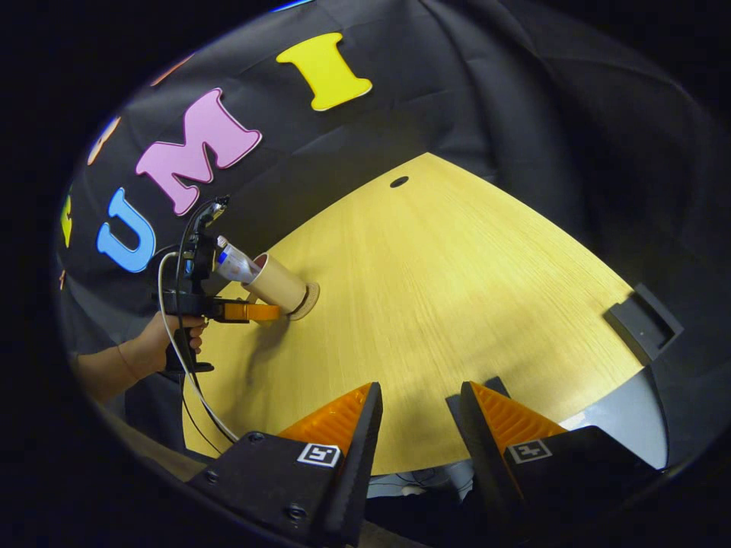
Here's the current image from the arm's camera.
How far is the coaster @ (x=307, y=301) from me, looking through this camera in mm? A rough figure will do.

roughly 435 millimetres

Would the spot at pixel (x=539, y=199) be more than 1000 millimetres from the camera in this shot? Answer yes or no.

no

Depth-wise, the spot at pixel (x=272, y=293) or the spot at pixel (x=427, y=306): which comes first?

the spot at pixel (x=427, y=306)

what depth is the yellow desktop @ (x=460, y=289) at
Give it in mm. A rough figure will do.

roughly 270 millimetres

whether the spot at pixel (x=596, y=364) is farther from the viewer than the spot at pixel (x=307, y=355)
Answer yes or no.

no

